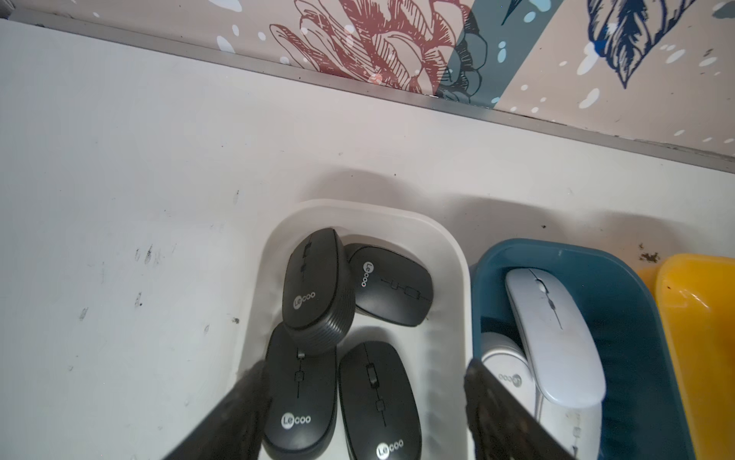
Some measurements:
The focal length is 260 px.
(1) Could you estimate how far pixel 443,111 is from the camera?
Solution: 0.34 meters
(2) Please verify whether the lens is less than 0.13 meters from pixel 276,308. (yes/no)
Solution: no
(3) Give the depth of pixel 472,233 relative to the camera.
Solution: 0.29 meters
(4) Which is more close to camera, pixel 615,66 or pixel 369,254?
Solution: pixel 369,254
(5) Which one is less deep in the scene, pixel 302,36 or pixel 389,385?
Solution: pixel 389,385
